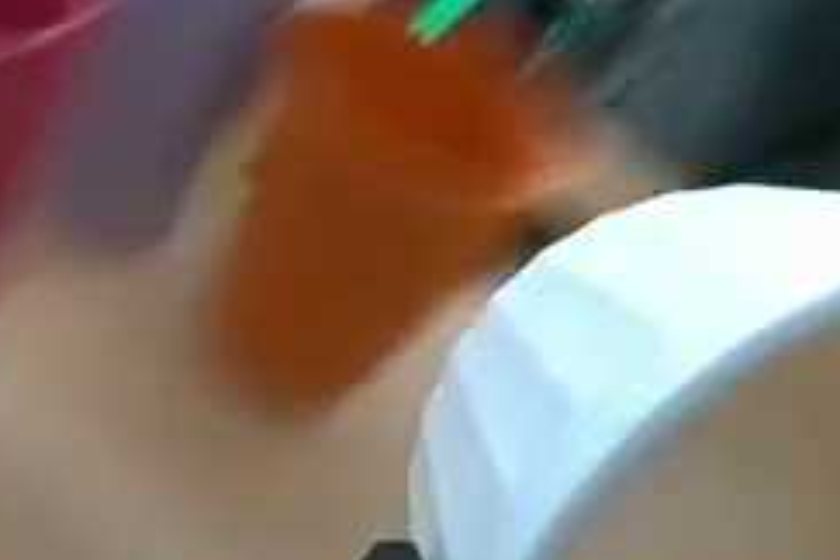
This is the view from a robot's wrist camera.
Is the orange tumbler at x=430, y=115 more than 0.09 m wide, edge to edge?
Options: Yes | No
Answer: No
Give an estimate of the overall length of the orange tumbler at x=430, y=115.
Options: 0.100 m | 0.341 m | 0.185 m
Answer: 0.100 m
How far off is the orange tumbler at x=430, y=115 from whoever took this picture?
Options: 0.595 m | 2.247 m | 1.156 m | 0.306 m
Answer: 0.306 m
